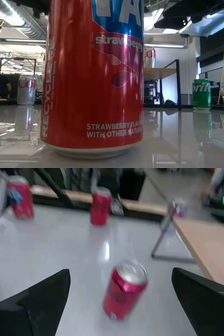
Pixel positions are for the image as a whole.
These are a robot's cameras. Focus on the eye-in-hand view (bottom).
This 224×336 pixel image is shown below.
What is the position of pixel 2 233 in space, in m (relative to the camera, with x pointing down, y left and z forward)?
(-0.057, 0.330, 0.442)

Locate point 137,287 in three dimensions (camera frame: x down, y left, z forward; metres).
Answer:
(0.057, -0.040, 0.244)

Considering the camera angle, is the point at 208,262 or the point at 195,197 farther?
the point at 195,197

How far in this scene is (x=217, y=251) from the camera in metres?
0.315

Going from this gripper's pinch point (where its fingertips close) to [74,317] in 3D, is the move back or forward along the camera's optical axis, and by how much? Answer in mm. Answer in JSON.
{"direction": "forward", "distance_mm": 193}

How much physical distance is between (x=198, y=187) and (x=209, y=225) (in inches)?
193.27

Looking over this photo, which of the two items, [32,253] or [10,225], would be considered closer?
[32,253]

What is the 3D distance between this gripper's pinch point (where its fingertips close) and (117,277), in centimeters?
14.2

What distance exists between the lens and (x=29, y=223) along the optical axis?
1.646 feet

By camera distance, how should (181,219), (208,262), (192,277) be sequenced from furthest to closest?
1. (181,219)
2. (208,262)
3. (192,277)

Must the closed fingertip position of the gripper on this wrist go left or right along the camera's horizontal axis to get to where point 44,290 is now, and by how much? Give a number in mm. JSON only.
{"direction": "left", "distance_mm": 39}

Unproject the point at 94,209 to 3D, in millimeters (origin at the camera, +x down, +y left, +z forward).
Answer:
(-149, 62, 531)

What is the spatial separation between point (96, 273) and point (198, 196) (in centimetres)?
432.3

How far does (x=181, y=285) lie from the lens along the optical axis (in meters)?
0.095

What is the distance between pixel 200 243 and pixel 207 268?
0.077m

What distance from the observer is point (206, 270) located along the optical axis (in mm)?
265

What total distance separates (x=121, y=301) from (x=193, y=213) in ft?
10.421

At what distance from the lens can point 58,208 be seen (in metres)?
0.614

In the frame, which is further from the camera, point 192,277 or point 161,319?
point 161,319

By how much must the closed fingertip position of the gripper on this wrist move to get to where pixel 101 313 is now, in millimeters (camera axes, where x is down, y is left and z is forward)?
(112, 29, 211)

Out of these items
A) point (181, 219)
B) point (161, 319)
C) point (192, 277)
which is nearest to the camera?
point (192, 277)

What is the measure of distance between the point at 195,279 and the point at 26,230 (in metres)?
0.509

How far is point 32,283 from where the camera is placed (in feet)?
1.116

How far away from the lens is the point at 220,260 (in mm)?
292

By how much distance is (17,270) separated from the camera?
0.356m

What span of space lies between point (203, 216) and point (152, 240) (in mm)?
2901

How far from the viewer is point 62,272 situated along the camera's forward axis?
96mm
